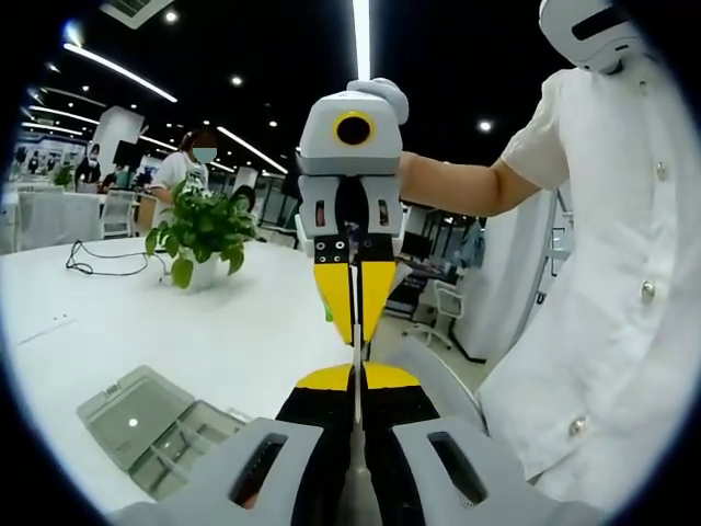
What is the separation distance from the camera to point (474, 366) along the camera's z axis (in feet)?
6.419

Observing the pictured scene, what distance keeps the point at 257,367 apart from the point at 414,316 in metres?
2.798

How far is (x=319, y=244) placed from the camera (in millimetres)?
142

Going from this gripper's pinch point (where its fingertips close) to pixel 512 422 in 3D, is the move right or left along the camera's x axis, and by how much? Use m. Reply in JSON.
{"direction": "right", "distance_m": 0.120}

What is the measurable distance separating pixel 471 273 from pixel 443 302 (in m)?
0.601

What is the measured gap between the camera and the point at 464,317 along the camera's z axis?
2438 mm

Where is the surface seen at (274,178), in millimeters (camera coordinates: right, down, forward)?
(-1893, -1950, 4913)

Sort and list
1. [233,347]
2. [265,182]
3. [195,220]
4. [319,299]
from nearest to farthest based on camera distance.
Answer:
[233,347]
[195,220]
[319,299]
[265,182]

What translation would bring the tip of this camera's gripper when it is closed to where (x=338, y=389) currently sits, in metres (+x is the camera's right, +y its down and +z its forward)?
(-0.010, -0.007, -0.033)

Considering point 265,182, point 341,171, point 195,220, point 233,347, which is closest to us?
point 341,171

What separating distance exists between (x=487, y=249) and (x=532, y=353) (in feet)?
8.525

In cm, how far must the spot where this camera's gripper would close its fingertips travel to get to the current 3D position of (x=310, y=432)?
6.4

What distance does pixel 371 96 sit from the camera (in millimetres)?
134

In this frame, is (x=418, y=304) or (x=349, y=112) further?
(x=418, y=304)

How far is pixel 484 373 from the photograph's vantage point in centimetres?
182.4

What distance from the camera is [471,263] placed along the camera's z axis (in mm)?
2464

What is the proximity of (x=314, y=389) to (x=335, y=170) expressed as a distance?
0.149 m

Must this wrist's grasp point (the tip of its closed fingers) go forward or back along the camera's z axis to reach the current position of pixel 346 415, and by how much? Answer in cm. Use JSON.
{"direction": "back", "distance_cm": 5.0}

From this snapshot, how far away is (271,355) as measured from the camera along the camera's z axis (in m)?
0.421

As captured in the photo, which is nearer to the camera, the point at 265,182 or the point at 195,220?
the point at 195,220

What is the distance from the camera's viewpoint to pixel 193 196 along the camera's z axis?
527mm

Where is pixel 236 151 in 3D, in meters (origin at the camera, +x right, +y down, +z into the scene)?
(-2.991, -2.750, 4.753)

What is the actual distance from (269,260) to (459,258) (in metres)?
2.241

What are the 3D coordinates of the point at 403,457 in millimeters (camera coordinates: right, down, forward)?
(13, 53, 45)

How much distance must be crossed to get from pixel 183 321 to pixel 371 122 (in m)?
0.528

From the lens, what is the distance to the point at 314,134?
0.139m

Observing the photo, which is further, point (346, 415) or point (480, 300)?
point (480, 300)
